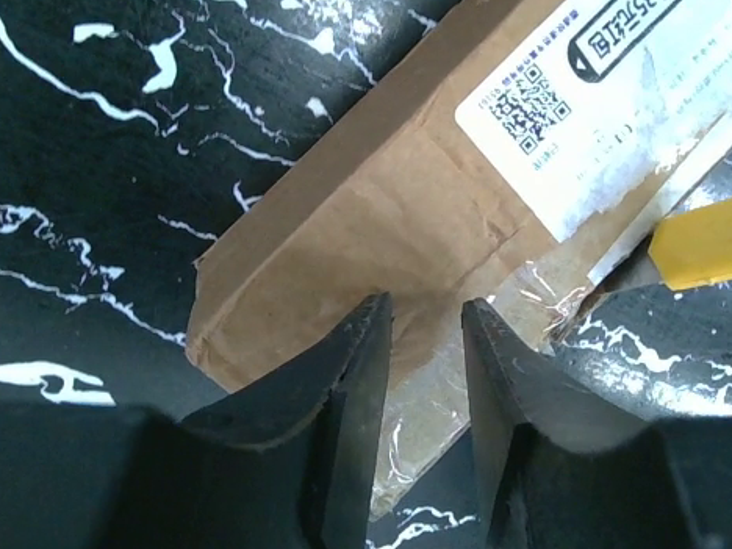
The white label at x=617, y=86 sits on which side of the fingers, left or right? Right.
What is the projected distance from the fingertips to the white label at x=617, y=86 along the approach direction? 4.4 cm.
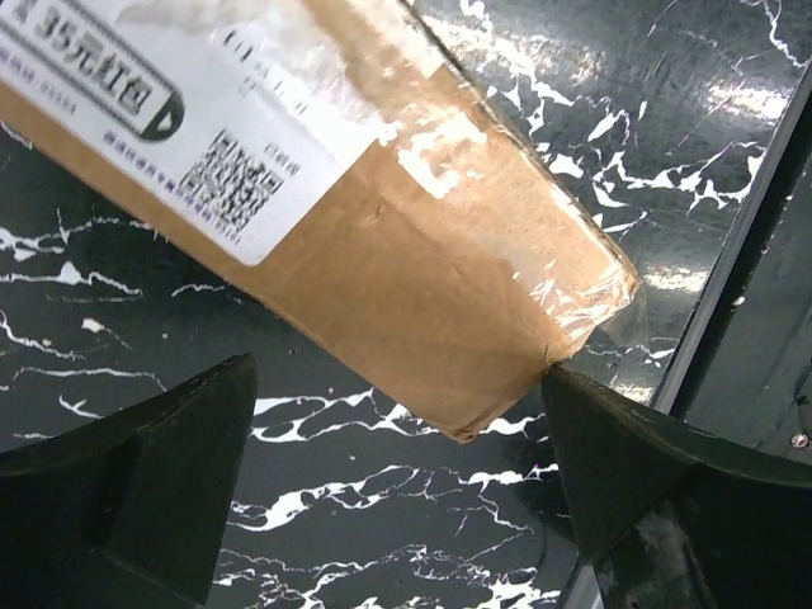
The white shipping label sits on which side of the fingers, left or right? Left.
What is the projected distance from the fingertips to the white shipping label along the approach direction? 1.1 cm.
